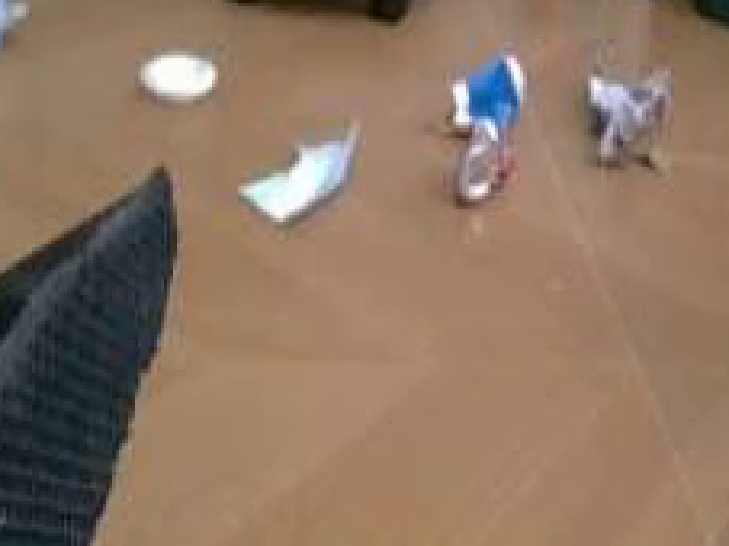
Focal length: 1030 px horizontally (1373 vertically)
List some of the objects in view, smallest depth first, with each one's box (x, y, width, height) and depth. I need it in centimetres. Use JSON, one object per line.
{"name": "crumpled paper", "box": [241, 125, 119, 100], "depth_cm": 118.2}
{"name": "white round lid", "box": [138, 51, 80, 52], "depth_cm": 131.5}
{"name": "crumpled plastic wrapper", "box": [588, 71, 86, 99], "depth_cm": 134.4}

